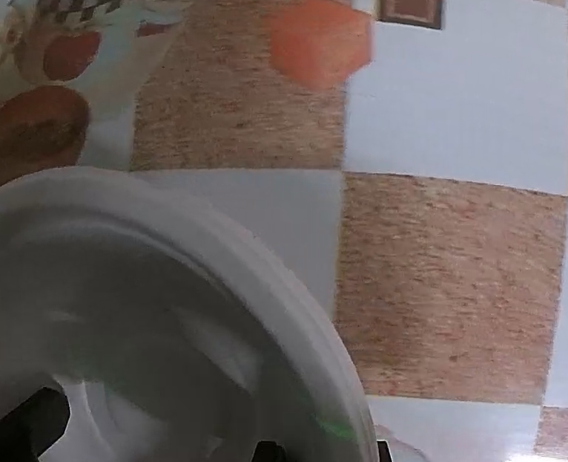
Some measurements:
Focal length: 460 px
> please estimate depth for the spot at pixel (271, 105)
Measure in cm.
about 15.9 cm
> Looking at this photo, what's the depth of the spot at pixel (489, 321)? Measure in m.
about 0.143 m
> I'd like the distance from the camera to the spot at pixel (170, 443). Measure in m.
about 0.128 m
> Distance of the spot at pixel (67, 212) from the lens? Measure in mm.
about 89 mm
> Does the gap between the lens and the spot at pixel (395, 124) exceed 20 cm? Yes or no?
no
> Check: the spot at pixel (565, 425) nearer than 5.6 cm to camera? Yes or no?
no
